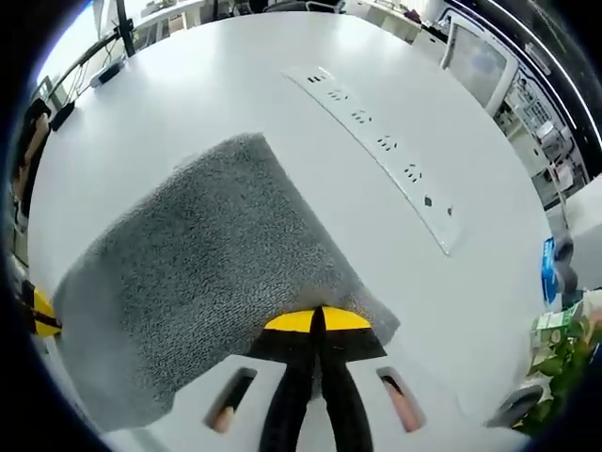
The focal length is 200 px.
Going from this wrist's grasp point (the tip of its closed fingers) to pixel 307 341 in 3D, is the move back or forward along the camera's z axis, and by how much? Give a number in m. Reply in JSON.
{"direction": "back", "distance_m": 0.052}

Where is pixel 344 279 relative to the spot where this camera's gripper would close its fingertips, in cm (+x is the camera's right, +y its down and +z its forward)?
(0.9, -1.9, -1.1)

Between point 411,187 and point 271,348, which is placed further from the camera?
point 411,187

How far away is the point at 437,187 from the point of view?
184 mm

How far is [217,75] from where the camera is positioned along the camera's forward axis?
19.0cm

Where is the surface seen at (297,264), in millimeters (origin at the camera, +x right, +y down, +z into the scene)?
(-8, 25, 112)

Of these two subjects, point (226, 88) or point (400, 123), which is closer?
point (226, 88)

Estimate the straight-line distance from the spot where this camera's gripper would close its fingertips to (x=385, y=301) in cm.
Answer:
4.5

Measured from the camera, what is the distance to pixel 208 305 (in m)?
0.097

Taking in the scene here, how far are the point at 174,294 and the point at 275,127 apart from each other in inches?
6.29

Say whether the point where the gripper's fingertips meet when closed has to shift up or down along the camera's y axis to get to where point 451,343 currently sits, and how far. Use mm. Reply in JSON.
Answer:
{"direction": "down", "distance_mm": 64}

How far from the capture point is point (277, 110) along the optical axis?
0.178 m

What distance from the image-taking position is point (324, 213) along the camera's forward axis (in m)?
0.149

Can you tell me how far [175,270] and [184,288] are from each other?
13 mm

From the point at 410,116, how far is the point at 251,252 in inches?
10.28

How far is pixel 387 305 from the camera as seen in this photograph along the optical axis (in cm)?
13.3

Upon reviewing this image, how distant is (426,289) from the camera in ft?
0.468

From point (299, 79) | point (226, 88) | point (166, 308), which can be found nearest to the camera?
point (166, 308)

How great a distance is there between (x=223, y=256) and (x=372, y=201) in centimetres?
12.1

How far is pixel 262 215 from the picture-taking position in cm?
11.6

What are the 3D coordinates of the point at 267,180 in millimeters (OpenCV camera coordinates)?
(-28, -25, 123)

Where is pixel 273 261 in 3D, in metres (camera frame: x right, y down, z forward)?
(-0.021, 0.023, 0.110)

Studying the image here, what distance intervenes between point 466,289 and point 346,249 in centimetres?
14.3

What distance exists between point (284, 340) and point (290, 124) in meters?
0.174

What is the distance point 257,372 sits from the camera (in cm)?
5.4

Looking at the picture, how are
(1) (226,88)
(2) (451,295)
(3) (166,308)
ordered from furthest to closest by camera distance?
(1) (226,88) > (2) (451,295) > (3) (166,308)
